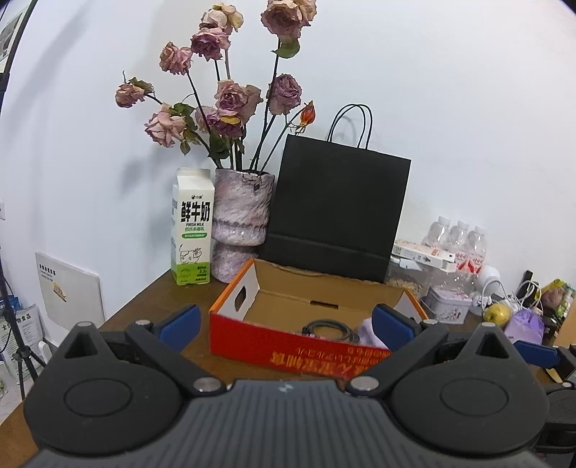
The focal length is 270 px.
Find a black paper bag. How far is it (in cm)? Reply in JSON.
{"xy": [338, 198], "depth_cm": 50.8}
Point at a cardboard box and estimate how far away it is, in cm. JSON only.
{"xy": [259, 315], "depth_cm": 46.5}
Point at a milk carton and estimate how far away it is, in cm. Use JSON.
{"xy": [193, 194], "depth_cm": 47.7}
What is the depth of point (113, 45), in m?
0.542
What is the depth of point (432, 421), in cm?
4.1
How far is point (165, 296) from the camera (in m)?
0.465
